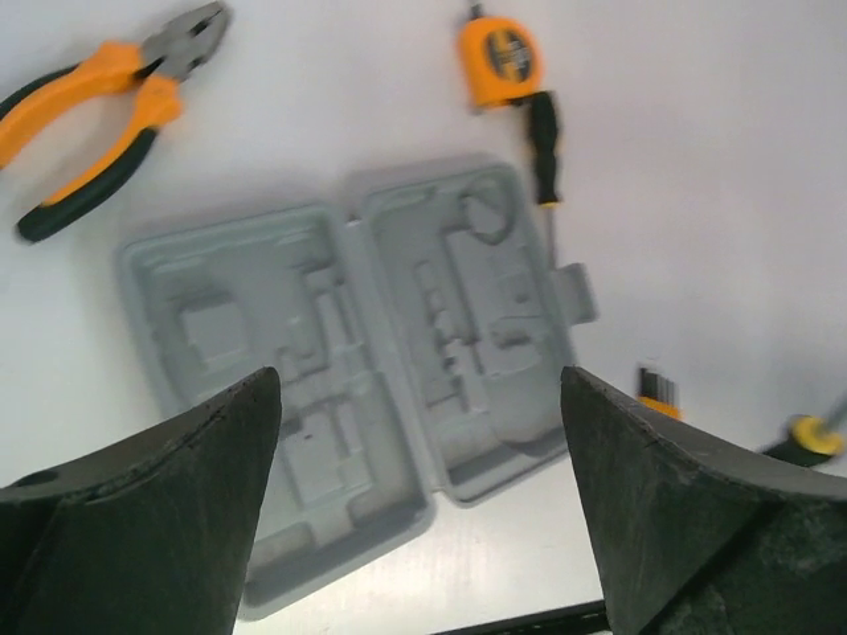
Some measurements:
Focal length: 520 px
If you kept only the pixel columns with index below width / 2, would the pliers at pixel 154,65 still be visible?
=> yes
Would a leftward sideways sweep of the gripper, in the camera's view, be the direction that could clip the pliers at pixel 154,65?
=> yes
